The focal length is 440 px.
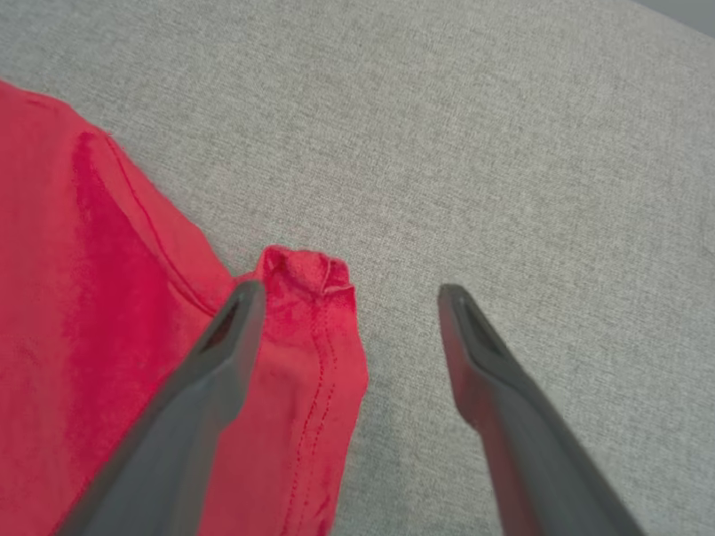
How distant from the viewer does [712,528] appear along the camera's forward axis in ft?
0.596

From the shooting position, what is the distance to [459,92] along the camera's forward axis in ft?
0.679

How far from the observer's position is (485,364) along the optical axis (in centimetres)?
8.3

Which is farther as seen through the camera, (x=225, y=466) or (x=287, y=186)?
(x=287, y=186)

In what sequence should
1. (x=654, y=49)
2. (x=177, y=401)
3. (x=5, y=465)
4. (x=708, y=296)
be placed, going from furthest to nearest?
(x=654, y=49), (x=708, y=296), (x=5, y=465), (x=177, y=401)

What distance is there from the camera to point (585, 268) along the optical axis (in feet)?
0.642

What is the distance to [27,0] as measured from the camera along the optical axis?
17.8 cm

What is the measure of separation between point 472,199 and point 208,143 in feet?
0.380

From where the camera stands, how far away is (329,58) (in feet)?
0.650

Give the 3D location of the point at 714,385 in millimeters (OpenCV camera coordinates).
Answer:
(156, 52, 196)

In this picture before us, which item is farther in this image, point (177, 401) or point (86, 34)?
point (86, 34)

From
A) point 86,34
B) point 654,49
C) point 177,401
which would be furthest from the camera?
point 654,49

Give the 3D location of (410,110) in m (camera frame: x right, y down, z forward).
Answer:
(0.024, -0.072, 0.199)

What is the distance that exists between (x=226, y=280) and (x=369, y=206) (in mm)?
68

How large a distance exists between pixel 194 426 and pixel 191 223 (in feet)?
0.344

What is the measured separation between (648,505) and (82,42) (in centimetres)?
30.4

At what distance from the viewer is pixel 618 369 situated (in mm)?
188

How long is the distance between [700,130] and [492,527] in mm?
227

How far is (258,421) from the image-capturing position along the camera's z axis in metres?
0.141

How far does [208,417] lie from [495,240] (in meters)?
0.150

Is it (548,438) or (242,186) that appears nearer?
(548,438)

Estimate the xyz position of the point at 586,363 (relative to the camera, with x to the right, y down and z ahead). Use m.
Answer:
(0.094, 0.039, 0.185)

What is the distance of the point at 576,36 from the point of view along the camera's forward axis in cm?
23.6
